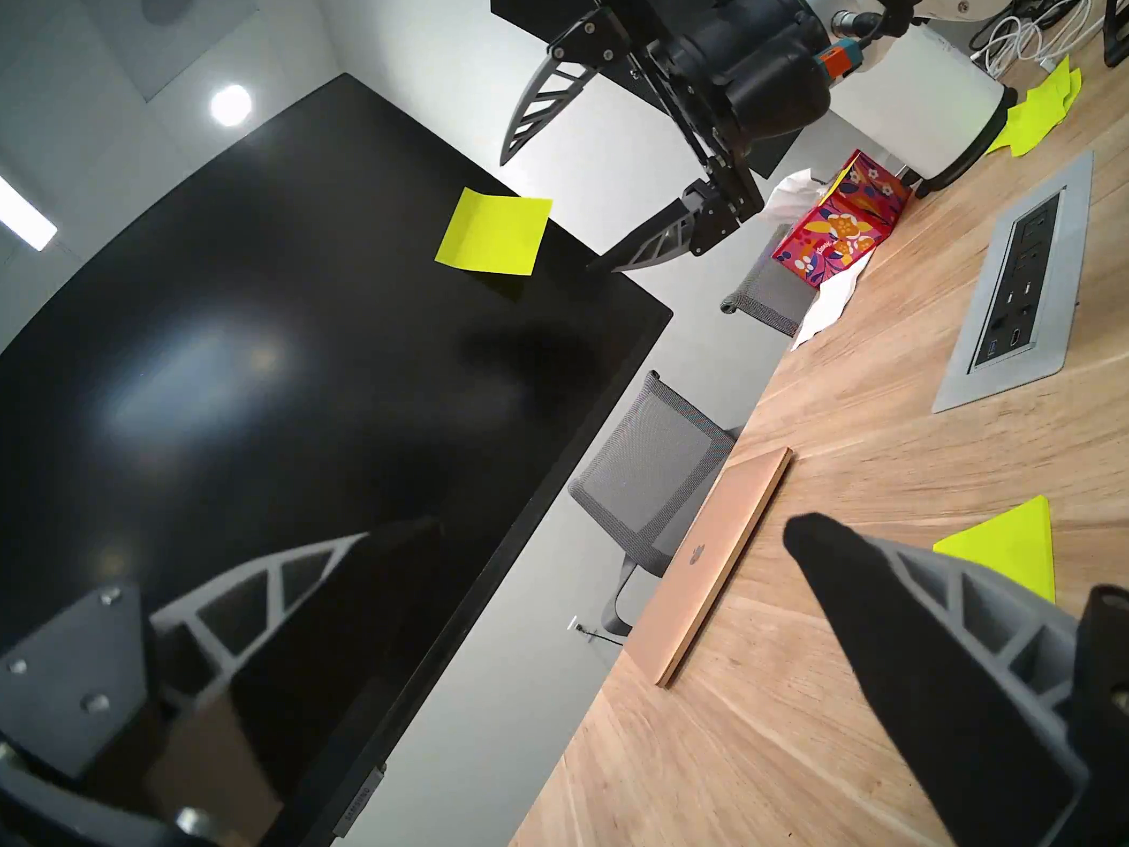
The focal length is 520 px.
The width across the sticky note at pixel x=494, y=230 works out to 3.0 in.
